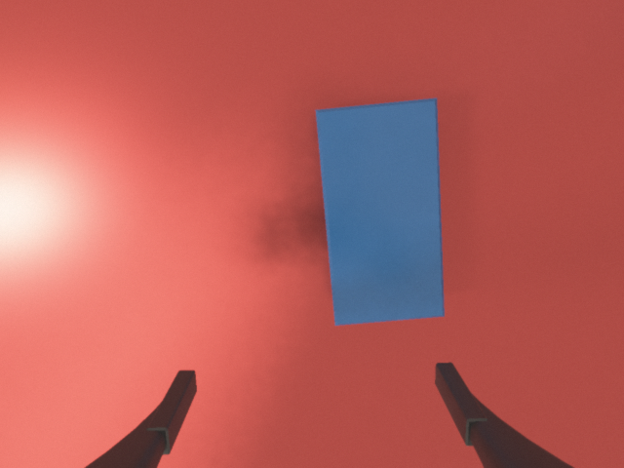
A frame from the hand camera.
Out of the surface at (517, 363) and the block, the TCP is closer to the block.
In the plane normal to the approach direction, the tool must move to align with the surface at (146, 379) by 8.7 cm to the left and 4.7 cm down.
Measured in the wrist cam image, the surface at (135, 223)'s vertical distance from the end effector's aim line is 3.6 cm up.
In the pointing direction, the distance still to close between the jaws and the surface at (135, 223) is 7.9 cm.
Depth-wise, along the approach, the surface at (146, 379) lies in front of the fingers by 7.9 cm.
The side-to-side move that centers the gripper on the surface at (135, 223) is 8.6 cm to the left.
